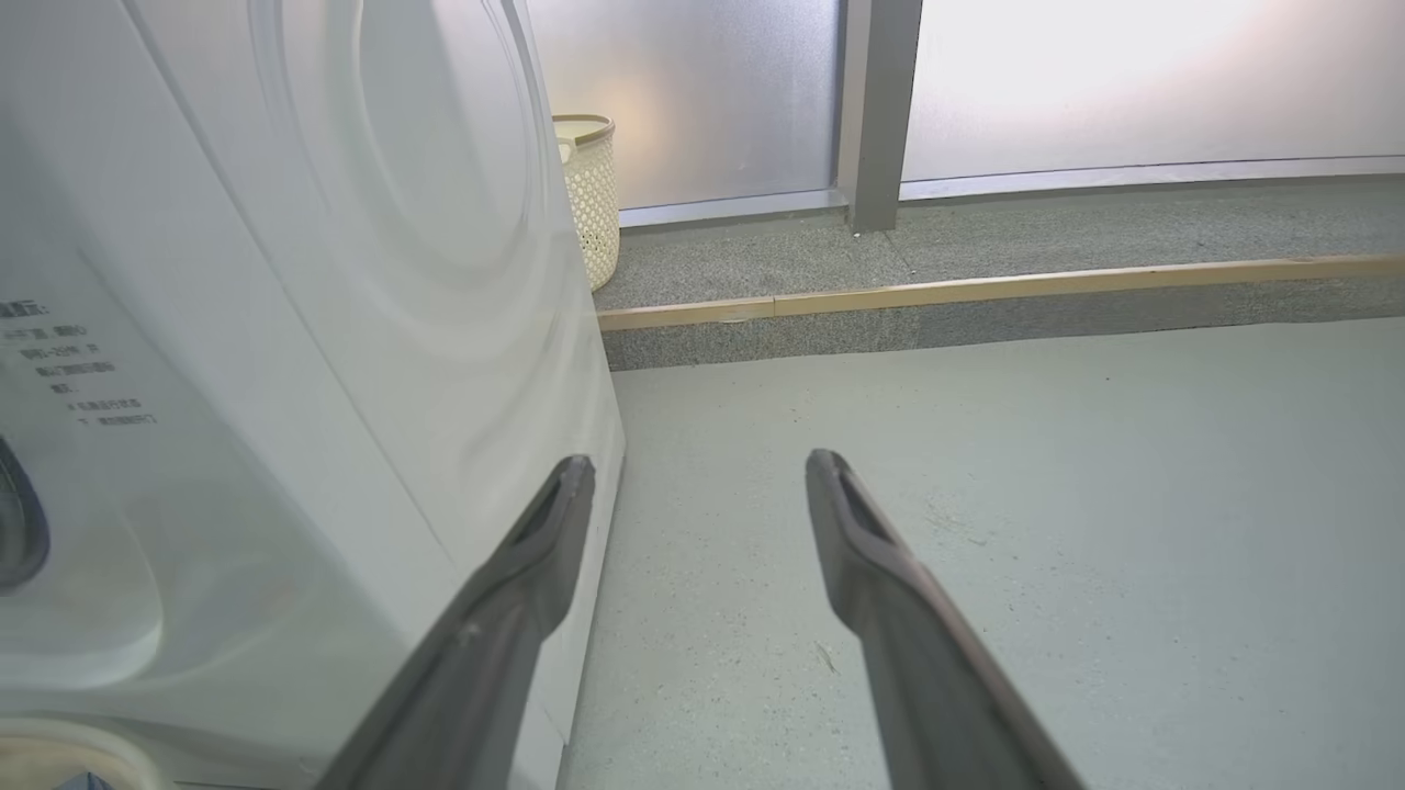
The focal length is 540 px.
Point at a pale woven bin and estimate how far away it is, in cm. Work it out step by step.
Position in the image: (602, 245)
Opposite edges: (582, 114), (614, 271)
Size in pixels = √((614 − 582)² + (271 − 114)²) = 160 px
True size ≈ 26.2 cm
Distance = focal length × true size / size in pixels = 540 × 26.2 / 160 = 88.4 cm
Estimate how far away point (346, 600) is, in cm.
23.7
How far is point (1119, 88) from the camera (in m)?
1.038
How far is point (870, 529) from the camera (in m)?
0.088
